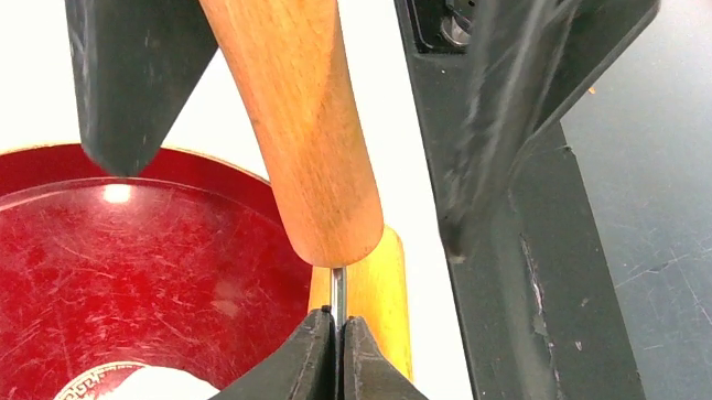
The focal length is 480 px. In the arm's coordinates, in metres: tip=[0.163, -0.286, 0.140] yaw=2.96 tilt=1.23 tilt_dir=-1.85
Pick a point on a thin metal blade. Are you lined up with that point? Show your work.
Thin metal blade: at (336, 288)
Spot straight below the gripper: (338, 323)
Error right in the image ≈ -0.004 m
Error up in the image ≈ 0.008 m
Image right, in the arm's axes = (cos(yaw), sin(yaw)) = (cos(2.96), sin(2.96)) = (-0.984, 0.181)
Image up, in the arm's axes = (-sin(yaw), cos(yaw)) = (-0.181, -0.984)
Move = error right × image right + error up × image up = -0.004 × (-0.984, 0.181) + 0.008 × (-0.181, -0.984) = (0.002, -0.009) m
New position = tip + move = (0.163, -0.286) + (0.002, -0.009) = (0.165, -0.295) m
Length of the move = √(0.002² + (-0.009)²) = 0.009 m
Lined up (within 0.02 m)? 0.009 < 0.02, so yes
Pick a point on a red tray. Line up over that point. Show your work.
Red tray: at (55, 285)
Spot straight below the gripper: (338, 323)
Error right in the image ≈ -0.122 m
Error up in the image ≈ 0.039 m
Image right, in the arm's axes = (cos(yaw), sin(yaw)) = (cos(2.96), sin(2.96)) = (-0.984, 0.181)
Image up, in the arm's axes = (-sin(yaw), cos(yaw)) = (-0.181, -0.984)
Move = error right × image right + error up × image up = -0.122 × (-0.984, 0.181) + 0.039 × (-0.181, -0.984) = (0.113, -0.060) m
New position = tip + move = (0.163, -0.286) + (0.113, -0.060) = (0.276, -0.346) m
Length of the move = √(0.113² + (-0.060)²) = 0.128 m
Already lined up (within 0.02 m)? 0.128 ≥ 0.02, so no
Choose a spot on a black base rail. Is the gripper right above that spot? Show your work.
Black base rail: at (540, 285)
Spot straight below the gripper: (338, 323)
Error right in the image ≈ 0.181 m
Error up in the image ≈ 0.069 m
Image right, in the arm's axes = (cos(yaw), sin(yaw)) = (cos(2.96), sin(2.96)) = (-0.984, 0.181)
Image up, in the arm's axes = (-sin(yaw), cos(yaw)) = (-0.181, -0.984)
Move = error right × image right + error up × image up = 0.181 × (-0.984, 0.181) + 0.069 × (-0.181, -0.984) = (-0.191, -0.035) m
New position = tip + move = (0.163, -0.286) + (-0.191, -0.035) = (-0.028, -0.321) m
Length of the move = √((-0.191)² + (-0.035)²) = 0.194 m
Lined up (within 0.02 m)? 0.194 ≥ 0.02, so no
